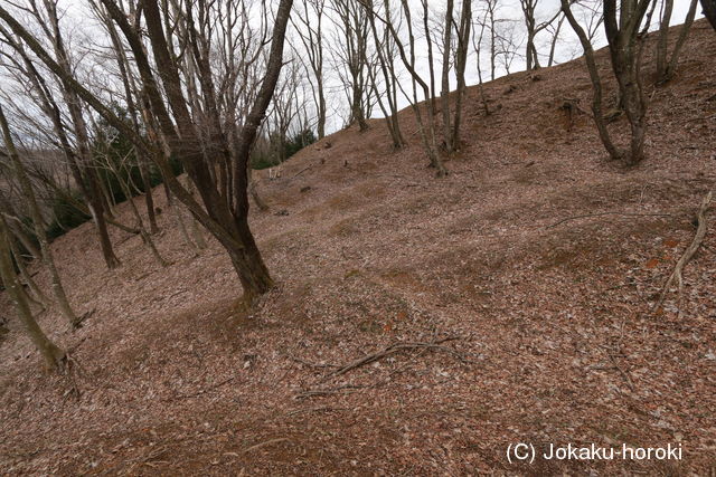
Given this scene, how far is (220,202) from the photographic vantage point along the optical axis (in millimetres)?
5125

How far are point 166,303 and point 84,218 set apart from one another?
1939cm

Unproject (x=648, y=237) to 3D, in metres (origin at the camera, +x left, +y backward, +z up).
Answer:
(-4.55, -4.62, 0.02)

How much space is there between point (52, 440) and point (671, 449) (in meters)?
6.77

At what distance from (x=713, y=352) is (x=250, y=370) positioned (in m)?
5.62

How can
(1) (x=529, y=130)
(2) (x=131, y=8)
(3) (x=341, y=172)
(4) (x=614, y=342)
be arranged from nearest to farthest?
(4) (x=614, y=342), (2) (x=131, y=8), (1) (x=529, y=130), (3) (x=341, y=172)

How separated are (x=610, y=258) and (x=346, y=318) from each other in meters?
4.29

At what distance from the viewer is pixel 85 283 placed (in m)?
12.2

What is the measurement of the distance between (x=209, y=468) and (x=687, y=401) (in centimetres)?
423

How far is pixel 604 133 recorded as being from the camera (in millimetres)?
7828

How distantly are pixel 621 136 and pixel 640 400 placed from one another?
31.0ft

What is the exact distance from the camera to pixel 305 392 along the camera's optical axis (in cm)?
378

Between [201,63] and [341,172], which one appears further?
[341,172]

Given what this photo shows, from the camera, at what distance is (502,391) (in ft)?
10.4

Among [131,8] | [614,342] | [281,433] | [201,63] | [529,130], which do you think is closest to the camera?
[281,433]

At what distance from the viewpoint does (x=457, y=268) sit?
5668 millimetres

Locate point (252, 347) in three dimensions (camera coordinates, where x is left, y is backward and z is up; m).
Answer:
(1.78, -4.97, -1.85)

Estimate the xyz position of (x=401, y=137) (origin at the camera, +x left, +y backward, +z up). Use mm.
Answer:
(-2246, -15391, 5250)

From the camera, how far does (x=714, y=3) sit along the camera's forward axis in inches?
142

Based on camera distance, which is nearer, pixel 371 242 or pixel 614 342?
pixel 614 342

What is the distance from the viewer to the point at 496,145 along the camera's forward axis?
38.3 ft

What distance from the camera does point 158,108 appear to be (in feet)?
14.5

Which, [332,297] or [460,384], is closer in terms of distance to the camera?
[460,384]
